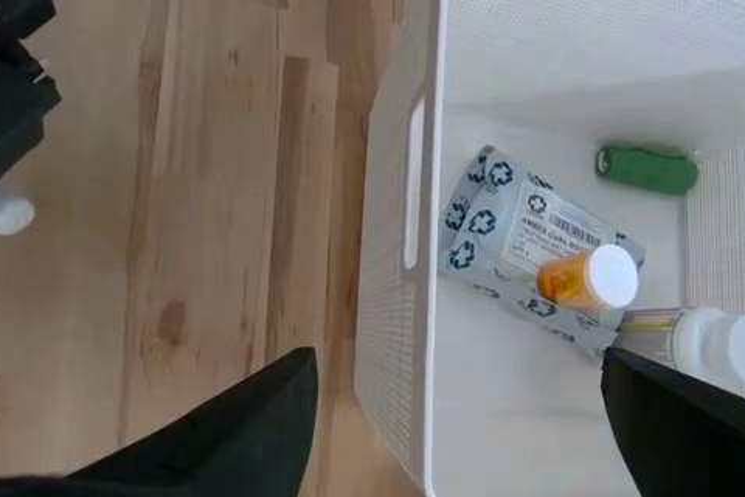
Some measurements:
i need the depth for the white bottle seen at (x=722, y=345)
36.2cm
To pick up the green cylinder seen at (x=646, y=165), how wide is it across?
3.9cm
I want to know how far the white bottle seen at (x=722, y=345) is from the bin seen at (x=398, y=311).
25.7cm
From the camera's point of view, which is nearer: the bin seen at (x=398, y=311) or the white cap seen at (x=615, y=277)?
the bin
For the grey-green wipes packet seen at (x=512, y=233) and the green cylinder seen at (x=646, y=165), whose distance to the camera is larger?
the green cylinder
